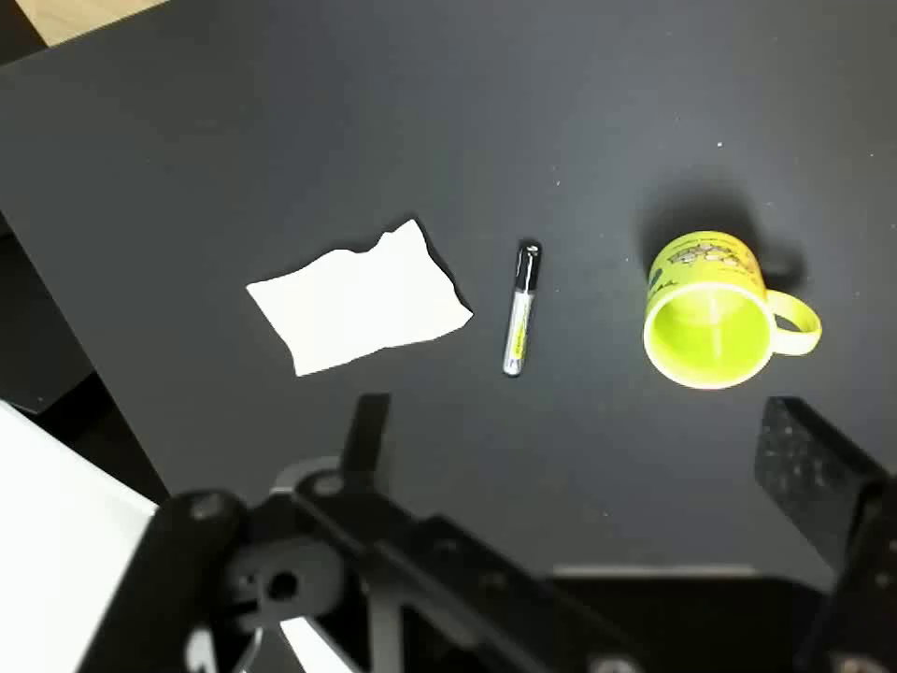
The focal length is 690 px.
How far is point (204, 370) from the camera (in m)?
0.748
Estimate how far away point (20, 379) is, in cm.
97.1
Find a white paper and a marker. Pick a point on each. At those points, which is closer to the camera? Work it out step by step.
White paper: at (367, 302), depth: about 64.8 cm
Marker: at (529, 249), depth: about 57.7 cm
Depths: 57.7 < 64.8
Closer to the camera: marker
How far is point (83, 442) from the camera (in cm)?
116.9
